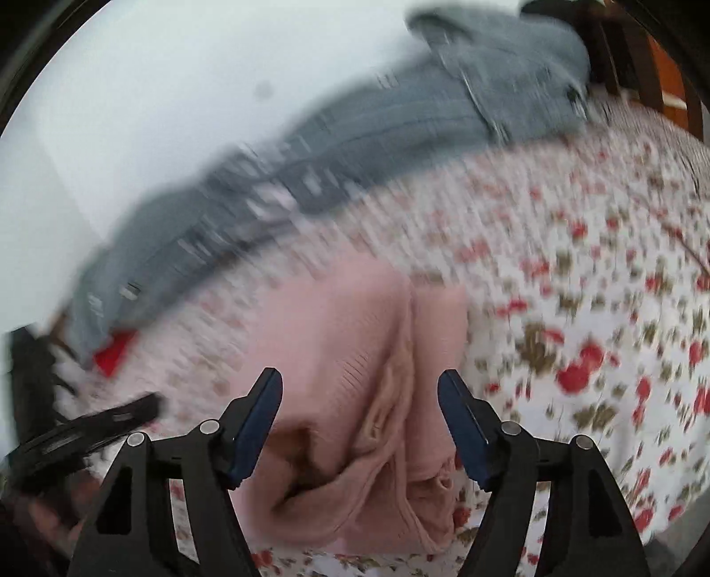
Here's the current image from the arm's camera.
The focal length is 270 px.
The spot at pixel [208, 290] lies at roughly 621 mm from the camera.
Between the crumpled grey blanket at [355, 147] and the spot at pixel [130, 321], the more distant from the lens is the spot at pixel [130, 321].
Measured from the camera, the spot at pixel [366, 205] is 482 mm away.
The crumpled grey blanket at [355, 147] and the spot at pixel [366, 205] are 114 mm apart.
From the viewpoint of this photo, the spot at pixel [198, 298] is 626 mm away.
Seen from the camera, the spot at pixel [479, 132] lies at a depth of 407 mm.
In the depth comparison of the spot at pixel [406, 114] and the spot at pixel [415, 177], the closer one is the spot at pixel [406, 114].
